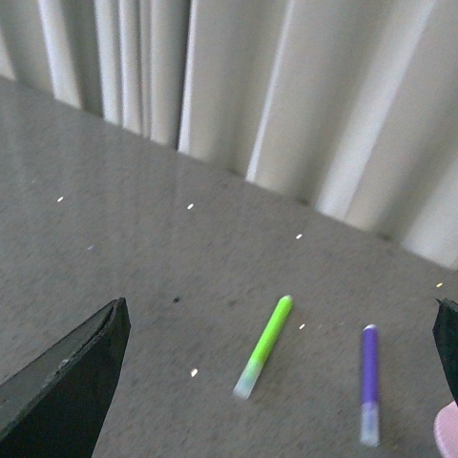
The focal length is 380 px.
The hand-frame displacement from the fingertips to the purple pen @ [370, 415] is 11.1 cm right, 25.9 cm down and 14.7 cm forward.
